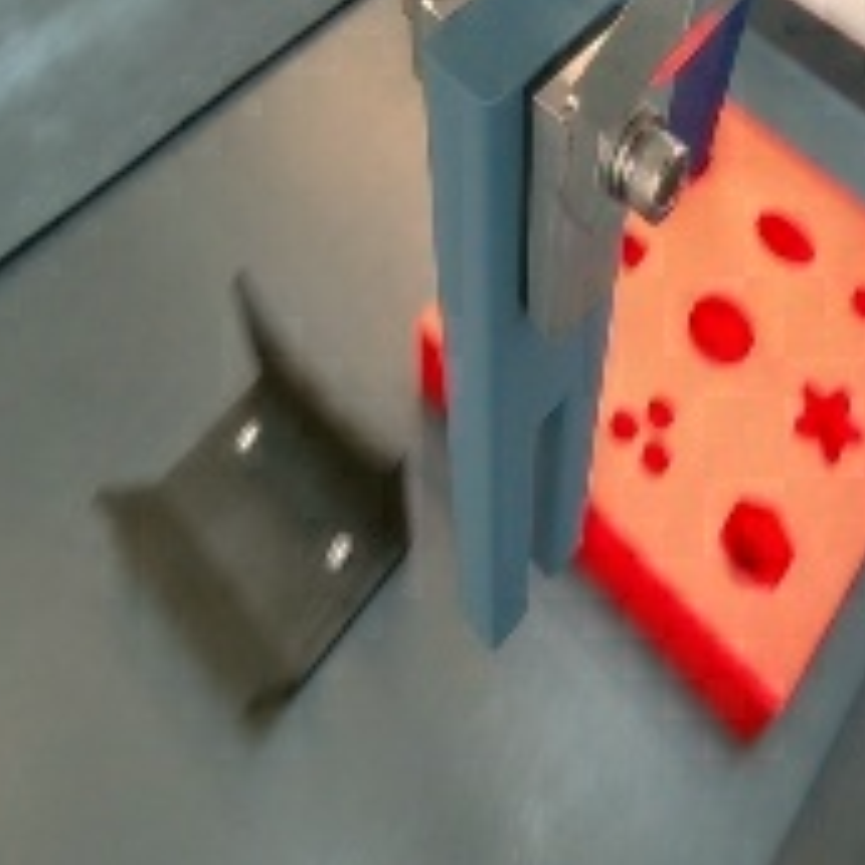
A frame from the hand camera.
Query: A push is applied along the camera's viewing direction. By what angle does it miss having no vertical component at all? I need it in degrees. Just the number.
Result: 60
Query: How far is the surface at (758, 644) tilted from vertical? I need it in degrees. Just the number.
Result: 90
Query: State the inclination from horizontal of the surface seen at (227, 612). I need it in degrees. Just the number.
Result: 51
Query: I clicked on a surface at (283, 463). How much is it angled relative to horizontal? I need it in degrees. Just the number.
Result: 3
